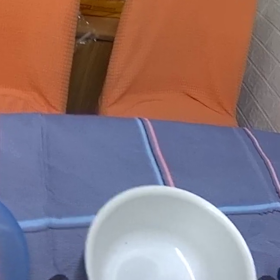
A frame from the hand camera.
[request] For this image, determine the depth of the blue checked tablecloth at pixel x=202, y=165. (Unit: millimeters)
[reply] 325 millimeters
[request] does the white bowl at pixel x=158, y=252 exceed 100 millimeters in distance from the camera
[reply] Yes
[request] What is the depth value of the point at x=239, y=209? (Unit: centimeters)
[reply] 29.9 centimeters
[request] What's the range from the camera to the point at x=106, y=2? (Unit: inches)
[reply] 38.4 inches
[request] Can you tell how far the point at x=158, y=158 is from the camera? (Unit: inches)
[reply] 12.3 inches
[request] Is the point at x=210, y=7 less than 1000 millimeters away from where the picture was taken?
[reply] Yes
